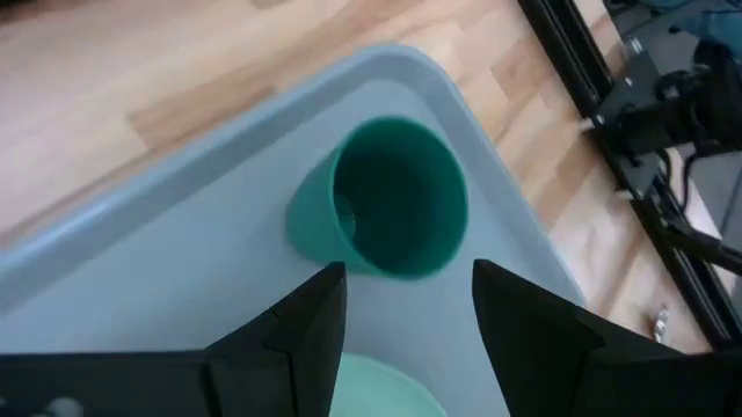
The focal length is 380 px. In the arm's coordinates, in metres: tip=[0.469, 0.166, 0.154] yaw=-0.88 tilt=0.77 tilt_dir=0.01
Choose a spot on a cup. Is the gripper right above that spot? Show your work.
Cup: pixel (377, 216)
Where the gripper would land: (264, 290)
Gap right in the picture: about 0.065 m
Gap up in the picture: about 0.049 m
Picture right, in the arm's axes = (cos(yaw), sin(yaw)) = (cos(-0.88), sin(-0.88)) = (0.637, -0.771)
Picture up, in the arm's axes = (-sin(yaw), cos(yaw)) = (0.771, 0.637)
Move = gap right * picture right + gap up * picture up = 0.065 * (0.637, -0.771) + 0.049 * (0.771, 0.637) = (0.079, -0.019) m
Target = tip + move = (0.469, 0.166) + (0.079, -0.019) = (0.548, 0.147) m
Length of the move = sqrt(0.079^2 + (-0.019)^2) = 0.081 m
Lined up (within 0.02 m)? 0.081 >= 0.02, so no
